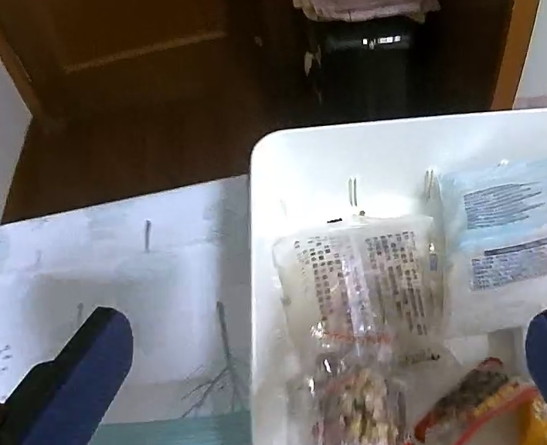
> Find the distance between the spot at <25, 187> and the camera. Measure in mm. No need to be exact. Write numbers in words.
One thousand three hundred thirty-two millimetres.
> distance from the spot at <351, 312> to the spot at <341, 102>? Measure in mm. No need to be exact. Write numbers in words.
Eight hundred eighty-seven millimetres.
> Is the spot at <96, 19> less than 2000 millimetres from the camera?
Yes.
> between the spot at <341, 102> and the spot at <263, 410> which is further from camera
The spot at <341, 102>.
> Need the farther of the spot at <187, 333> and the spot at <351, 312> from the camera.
The spot at <187, 333>.
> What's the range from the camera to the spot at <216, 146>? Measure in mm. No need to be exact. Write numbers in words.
One thousand three hundred fifty-three millimetres.
